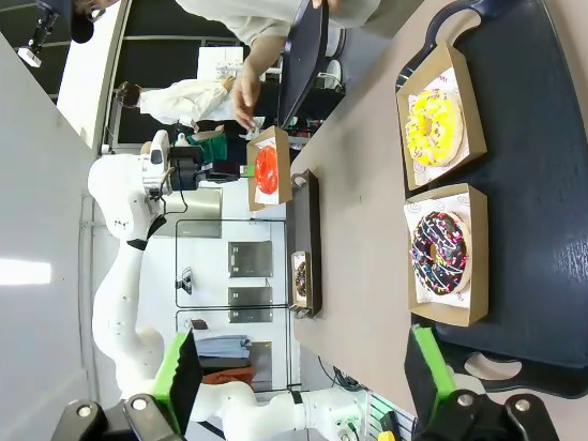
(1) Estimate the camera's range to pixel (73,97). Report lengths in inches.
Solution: about 158.2 in
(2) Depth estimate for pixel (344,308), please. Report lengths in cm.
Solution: about 78.7 cm
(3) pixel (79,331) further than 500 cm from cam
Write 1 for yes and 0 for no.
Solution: 0
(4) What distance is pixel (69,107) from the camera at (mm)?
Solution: about 3995 mm
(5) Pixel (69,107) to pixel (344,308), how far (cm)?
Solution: about 452.8 cm
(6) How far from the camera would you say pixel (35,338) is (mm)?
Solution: about 2605 mm
